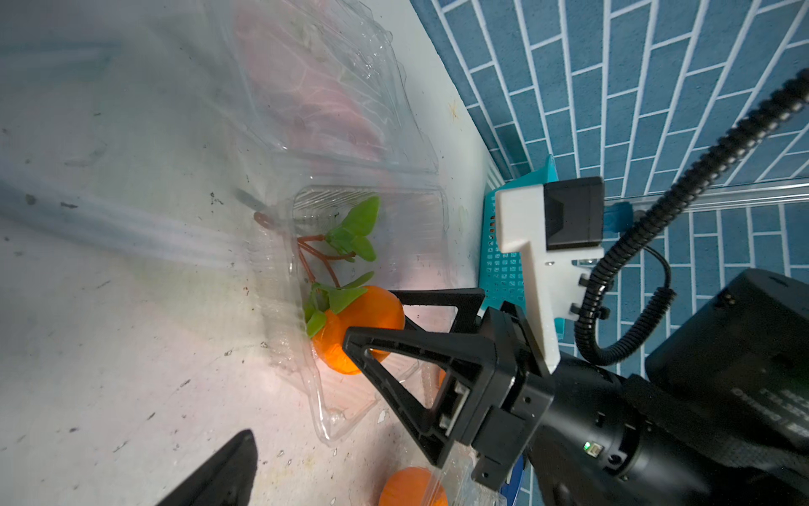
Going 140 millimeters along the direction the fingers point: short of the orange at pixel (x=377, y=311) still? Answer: no
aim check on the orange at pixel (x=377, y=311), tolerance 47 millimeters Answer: yes
